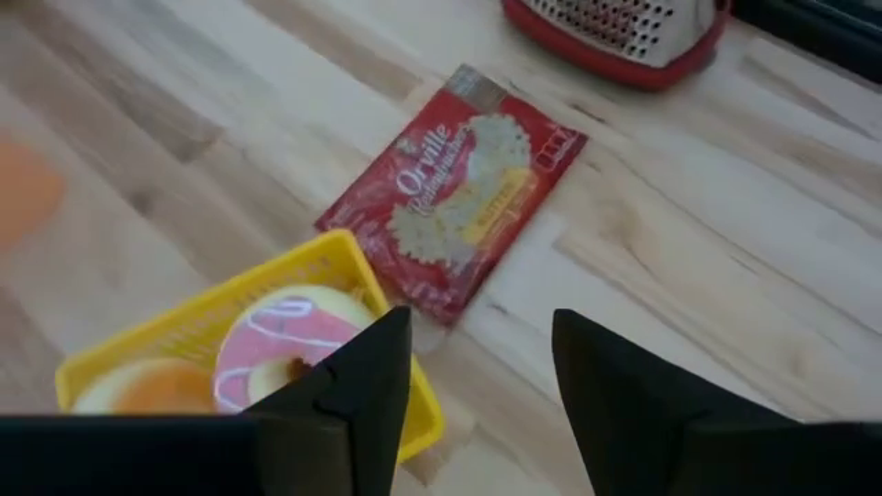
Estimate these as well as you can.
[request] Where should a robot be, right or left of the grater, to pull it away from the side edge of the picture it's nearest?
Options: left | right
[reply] left
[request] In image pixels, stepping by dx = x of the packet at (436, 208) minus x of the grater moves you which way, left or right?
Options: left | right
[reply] left
